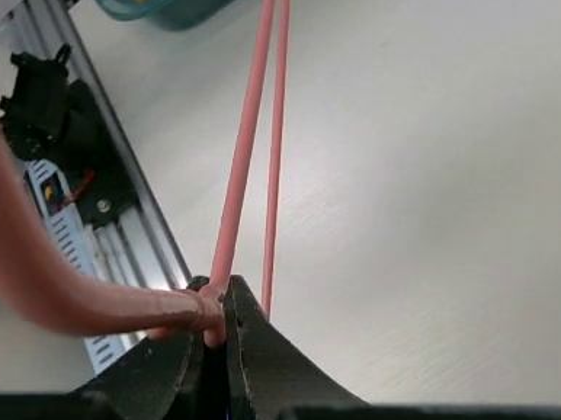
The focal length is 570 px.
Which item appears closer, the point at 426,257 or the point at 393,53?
the point at 426,257

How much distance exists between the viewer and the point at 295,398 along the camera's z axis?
0.246ft

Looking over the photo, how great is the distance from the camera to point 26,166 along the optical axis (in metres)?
0.67

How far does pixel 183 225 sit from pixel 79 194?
0.14 metres

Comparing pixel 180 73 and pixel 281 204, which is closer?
pixel 281 204

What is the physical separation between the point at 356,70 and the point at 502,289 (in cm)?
24.0

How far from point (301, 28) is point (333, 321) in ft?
0.99

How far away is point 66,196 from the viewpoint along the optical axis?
63.1 centimetres

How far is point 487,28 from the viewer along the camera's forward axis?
514 millimetres

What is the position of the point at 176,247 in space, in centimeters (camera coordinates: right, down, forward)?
(-10.4, 3.8, 56.3)

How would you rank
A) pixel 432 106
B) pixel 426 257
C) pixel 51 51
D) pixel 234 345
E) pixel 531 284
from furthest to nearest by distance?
pixel 51 51
pixel 432 106
pixel 426 257
pixel 531 284
pixel 234 345

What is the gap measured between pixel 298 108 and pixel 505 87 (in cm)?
18.4

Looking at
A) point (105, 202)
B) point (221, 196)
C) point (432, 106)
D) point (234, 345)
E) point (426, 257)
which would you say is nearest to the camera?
point (234, 345)

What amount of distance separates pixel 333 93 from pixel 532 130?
177mm

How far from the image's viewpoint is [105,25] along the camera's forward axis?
0.71 metres

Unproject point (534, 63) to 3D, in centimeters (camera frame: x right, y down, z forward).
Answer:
(21.0, -12.2, 49.0)

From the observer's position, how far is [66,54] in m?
0.58

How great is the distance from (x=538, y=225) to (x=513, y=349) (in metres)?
0.10

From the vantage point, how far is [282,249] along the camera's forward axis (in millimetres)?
520

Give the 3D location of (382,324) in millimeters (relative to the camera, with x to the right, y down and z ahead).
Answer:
(82, 92, 467)

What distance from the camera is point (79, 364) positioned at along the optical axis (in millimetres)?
560

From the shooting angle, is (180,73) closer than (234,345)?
No

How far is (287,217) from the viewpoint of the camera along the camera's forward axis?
1.733 ft
